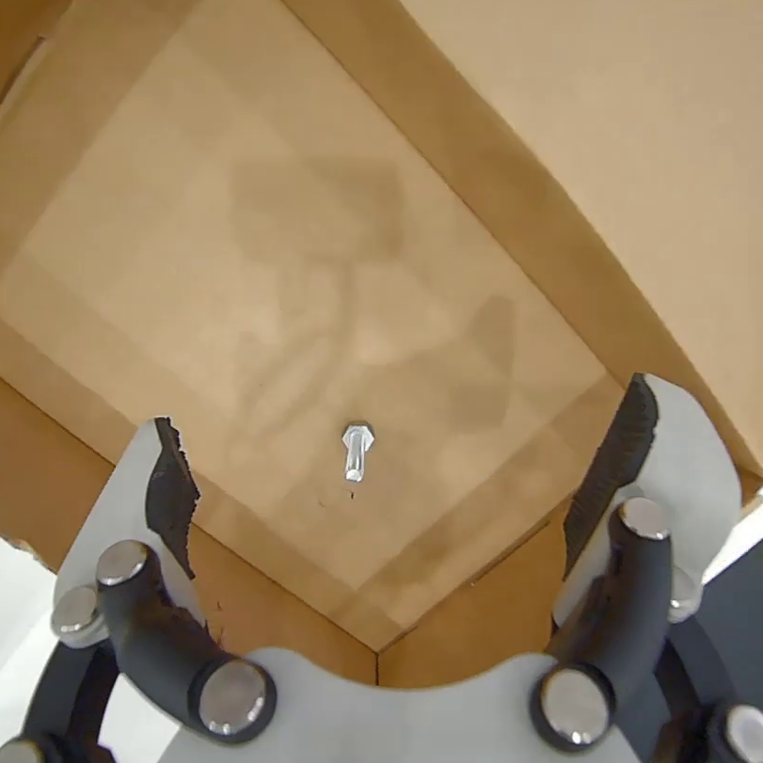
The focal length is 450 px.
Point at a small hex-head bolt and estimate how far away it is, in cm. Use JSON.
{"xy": [356, 453], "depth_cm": 21.4}
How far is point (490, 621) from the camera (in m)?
0.220
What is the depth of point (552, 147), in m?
0.125
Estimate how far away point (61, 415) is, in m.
0.208
